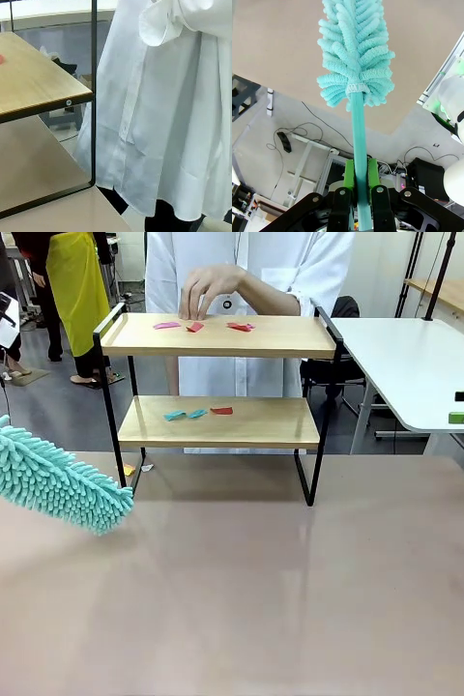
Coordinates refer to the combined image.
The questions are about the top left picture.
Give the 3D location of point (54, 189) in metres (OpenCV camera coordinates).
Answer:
(-0.099, 0.116, 0.502)

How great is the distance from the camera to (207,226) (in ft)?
5.128

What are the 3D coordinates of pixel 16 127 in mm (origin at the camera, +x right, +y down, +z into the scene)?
(-211, 21, 668)

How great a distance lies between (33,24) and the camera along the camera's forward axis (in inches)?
68.22

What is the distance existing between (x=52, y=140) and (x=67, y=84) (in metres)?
0.200

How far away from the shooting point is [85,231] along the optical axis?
16.83 inches

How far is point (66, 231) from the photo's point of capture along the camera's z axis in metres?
0.423

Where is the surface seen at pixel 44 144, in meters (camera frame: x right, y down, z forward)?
(-0.139, 0.054, 0.617)

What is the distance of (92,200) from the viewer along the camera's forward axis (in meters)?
0.482

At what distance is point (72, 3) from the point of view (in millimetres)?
2103

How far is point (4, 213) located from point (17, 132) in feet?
0.787

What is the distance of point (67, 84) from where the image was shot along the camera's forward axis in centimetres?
46.3

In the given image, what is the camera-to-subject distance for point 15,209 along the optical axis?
1.478 feet

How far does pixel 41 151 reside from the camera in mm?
593
